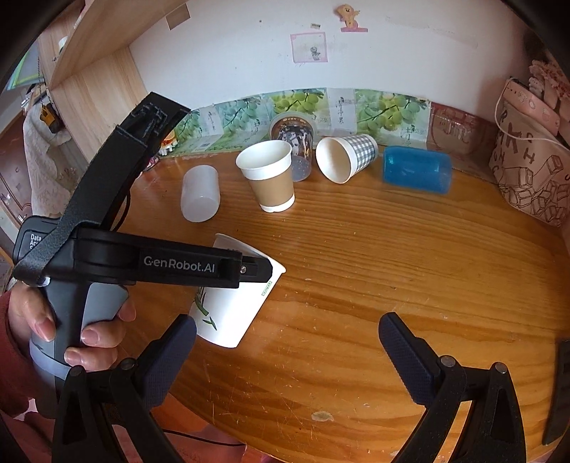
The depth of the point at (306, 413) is 154 mm.
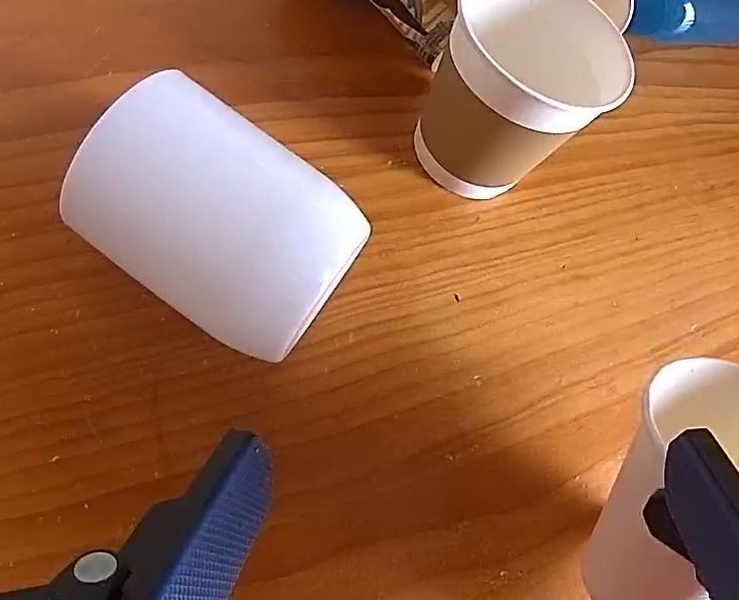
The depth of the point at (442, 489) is 218 mm.
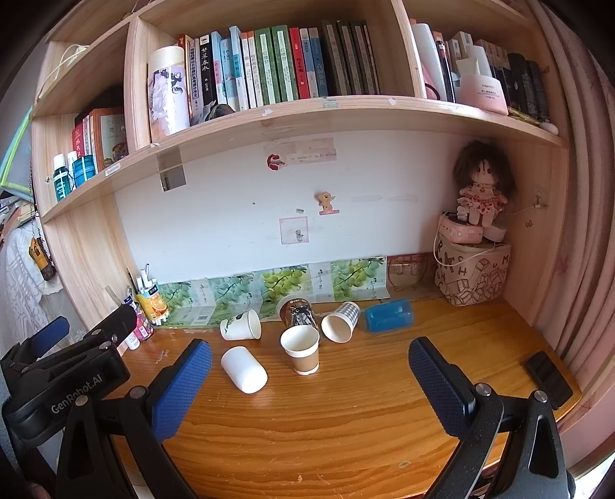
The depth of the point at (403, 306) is 498 mm.
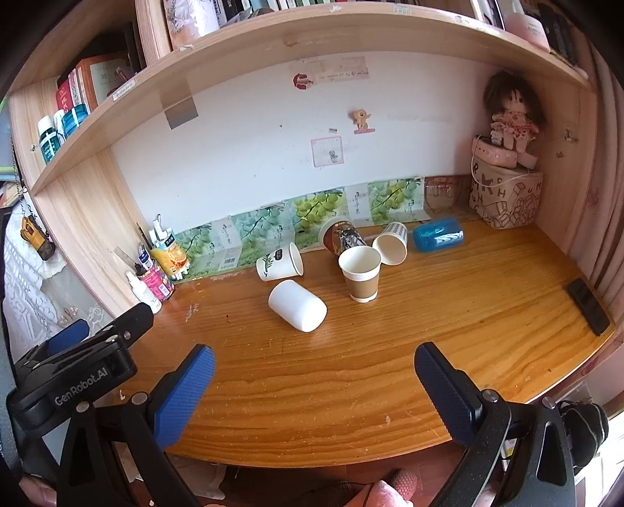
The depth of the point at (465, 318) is 354 mm.
